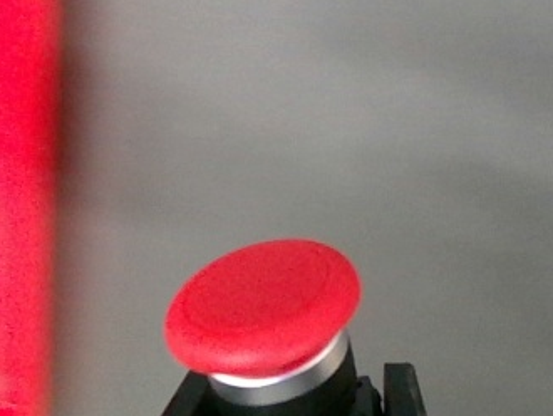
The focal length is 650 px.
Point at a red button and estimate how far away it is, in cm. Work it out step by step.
Pixel: (265, 307)
Edge pixels: (170, 308), (354, 308)
Span in pixels = 354 - 170 = 184 px
True span: about 3.8 cm
Distance from the camera = focal length * true span / span in pixels = 650 * 3.8 / 184 = 13.4 cm
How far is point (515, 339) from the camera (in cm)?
34.1
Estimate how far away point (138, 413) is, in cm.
39.7
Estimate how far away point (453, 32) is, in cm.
27.2
